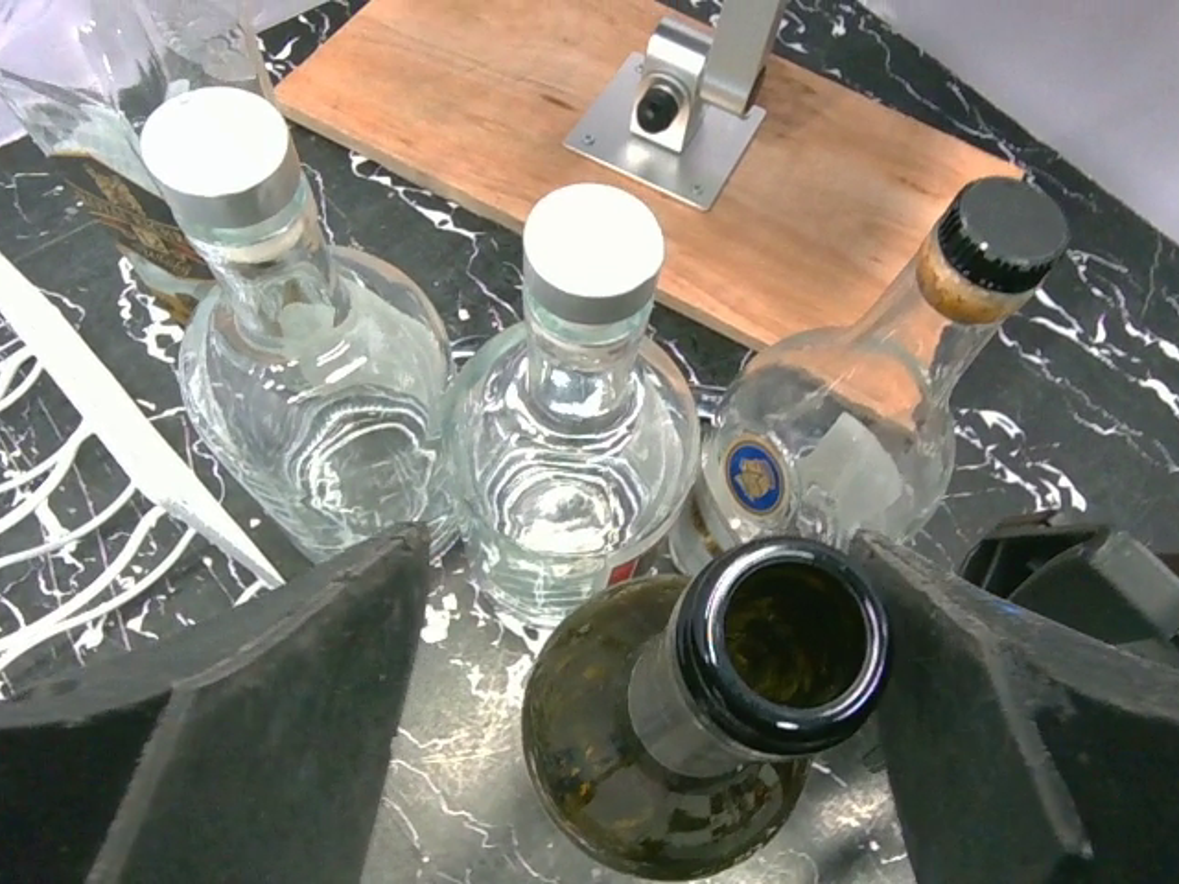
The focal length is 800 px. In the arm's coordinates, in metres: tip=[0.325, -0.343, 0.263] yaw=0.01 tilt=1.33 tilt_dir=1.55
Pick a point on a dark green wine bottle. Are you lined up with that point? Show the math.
Dark green wine bottle: pixel (708, 676)
Spot straight below the gripper: (611, 609)
Offset right in the picture ≈ 0.006 m
Offset up in the picture ≈ -0.031 m
Picture right, in the arm's axes = (cos(yaw), sin(yaw)) = (cos(0.01), sin(0.01)) = (1.000, 0.010)
Picture up, in the arm's axes = (-sin(yaw), cos(yaw)) = (-0.010, 1.000)
Move = offset right · picture right + offset up · picture up = 0.006 · (1.000, 0.010) + (-0.031) · (-0.010, 1.000) = (0.006, -0.031) m
Goal = tip + move = (0.325, -0.343) + (0.006, -0.031) = (0.331, -0.374) m
Length of the move = √(0.006² + (-0.031)²) = 0.032 m
Lined up (within 0.02 m)? 0.032 ≥ 0.02, so no
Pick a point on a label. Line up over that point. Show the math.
Label: pixel (756, 474)
Spot straight below the gripper: (611, 609)
Offset right in the picture ≈ 0.055 m
Offset up in the picture ≈ 0.063 m
Picture right, in the arm's axes = (cos(yaw), sin(yaw)) = (cos(0.01), sin(0.01)) = (1.000, 0.010)
Picture up, in the arm's axes = (-sin(yaw), cos(yaw)) = (-0.010, 1.000)
Move = offset right · picture right + offset up · picture up = 0.055 · (1.000, 0.010) + 0.063 · (-0.010, 1.000) = (0.054, 0.064) m
Goal = tip + move = (0.325, -0.343) + (0.054, 0.064) = (0.379, -0.279) m
Length of the move = √(0.054² + 0.064²) = 0.084 m
Lined up before the move (within 0.02 m)? 0.084 ≥ 0.02, so no
